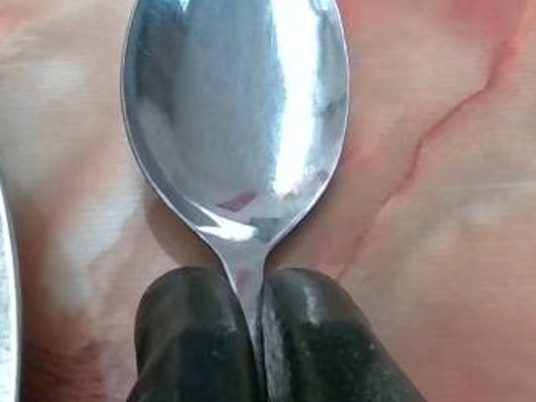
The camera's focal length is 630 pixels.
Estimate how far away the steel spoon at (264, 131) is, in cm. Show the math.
Physical size ≈ 4.2 cm
Edges: (126, 131), (344, 131)
Size in the image = 344 − 126 = 218 px
Depth = focal length × physical size ÷ size in the image = 630 × 4.2 ÷ 218 = 12.1 cm
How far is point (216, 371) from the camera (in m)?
0.07
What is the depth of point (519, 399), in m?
0.10
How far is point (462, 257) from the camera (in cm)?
11.1
